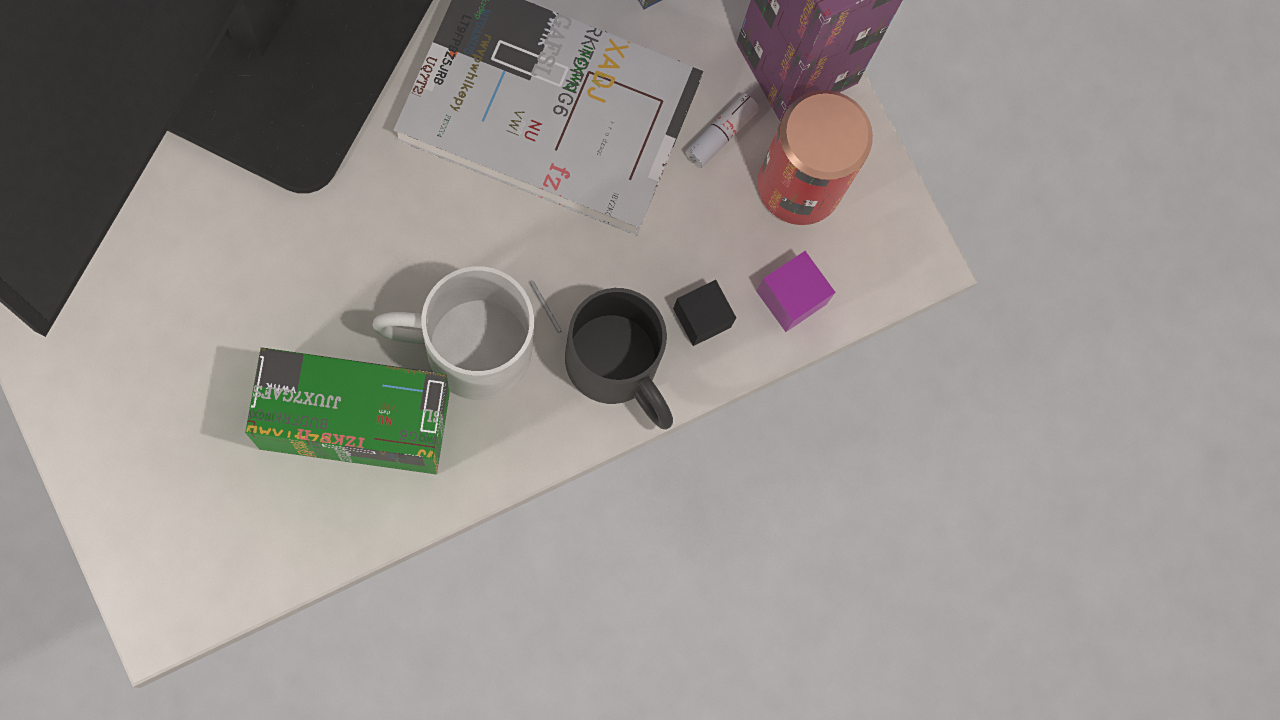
How far away does pixel column 989, row 115 sit from the point where this was shot?
Answer:
220 centimeters or so.
Quick one: depth of the box @ column 348, row 410?
Answer:
The depth is 123 centimeters.
Given pixel column 999, row 696 and pixel column 413, row 98, return the one farther from the camera.
Answer:
Pixel column 999, row 696, it's more distant.
Quick check: how far is the cube @ column 704, row 312 from the can @ column 814, row 157?
Answer:
Best guess: 14 centimeters.
